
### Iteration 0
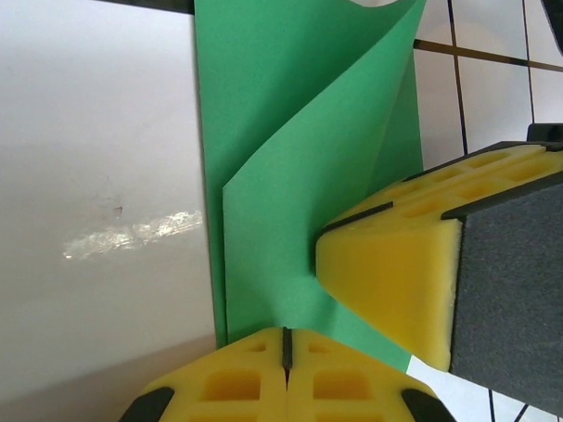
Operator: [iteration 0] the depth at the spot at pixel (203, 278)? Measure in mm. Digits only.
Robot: 84
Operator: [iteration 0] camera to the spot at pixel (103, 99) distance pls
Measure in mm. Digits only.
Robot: 71

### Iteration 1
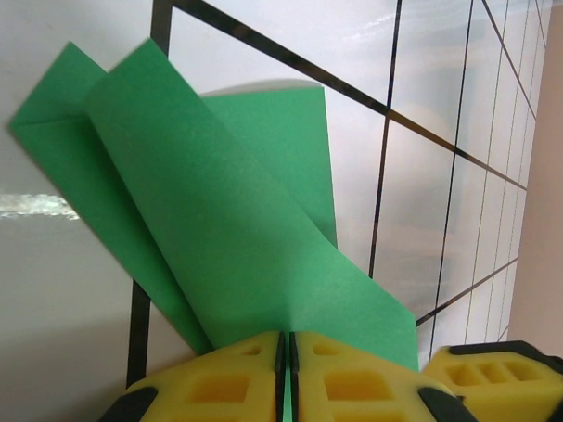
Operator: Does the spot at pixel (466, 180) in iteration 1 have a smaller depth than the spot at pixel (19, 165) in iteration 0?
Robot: no
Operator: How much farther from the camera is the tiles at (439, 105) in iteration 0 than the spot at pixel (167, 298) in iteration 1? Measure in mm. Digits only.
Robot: 80
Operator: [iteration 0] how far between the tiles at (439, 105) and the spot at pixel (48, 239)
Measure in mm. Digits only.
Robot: 149
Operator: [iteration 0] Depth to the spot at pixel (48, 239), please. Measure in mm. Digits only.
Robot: 65
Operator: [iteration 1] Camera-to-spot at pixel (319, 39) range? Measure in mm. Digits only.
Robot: 104
